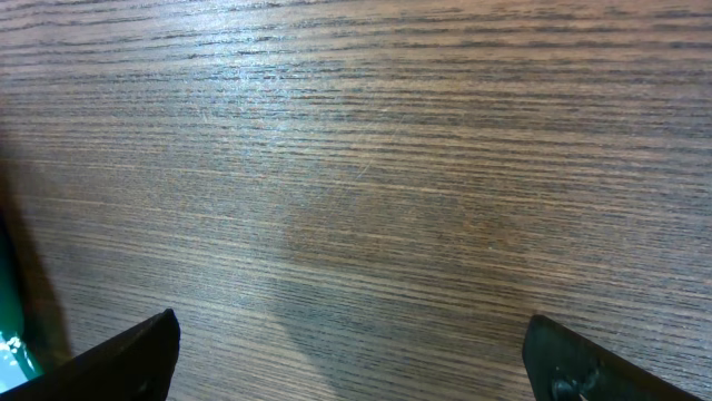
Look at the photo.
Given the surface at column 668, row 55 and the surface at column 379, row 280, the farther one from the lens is the surface at column 379, row 280.
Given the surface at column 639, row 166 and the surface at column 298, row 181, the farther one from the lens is the surface at column 298, row 181.
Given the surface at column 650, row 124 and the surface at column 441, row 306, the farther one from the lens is the surface at column 441, row 306.
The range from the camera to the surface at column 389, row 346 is 11.1 cm.
